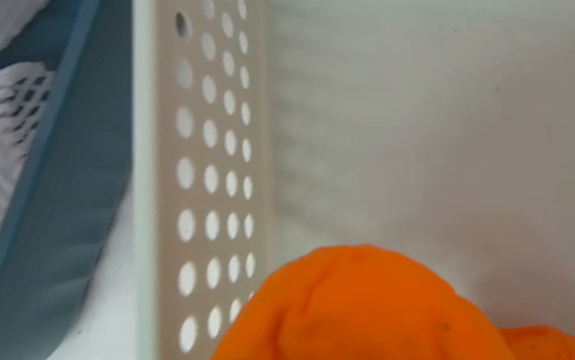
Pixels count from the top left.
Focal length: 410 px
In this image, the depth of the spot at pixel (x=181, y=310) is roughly 12.7 centimetres.
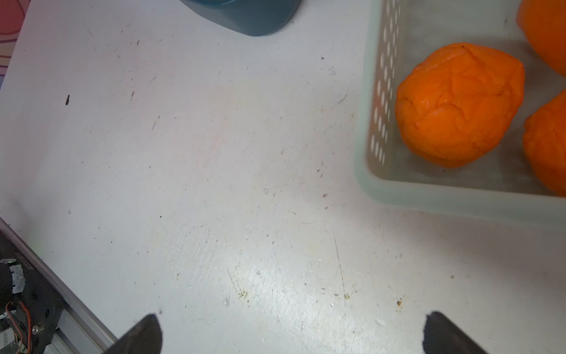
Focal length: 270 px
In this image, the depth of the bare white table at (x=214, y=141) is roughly 28.2 centimetres.
